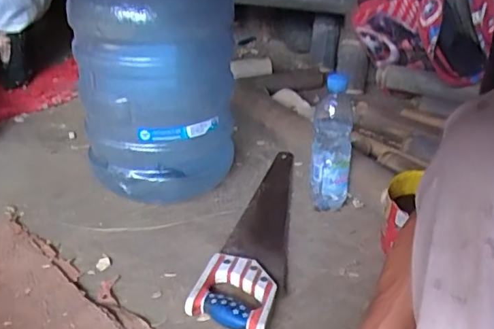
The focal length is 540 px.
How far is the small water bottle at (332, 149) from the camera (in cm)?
92.3
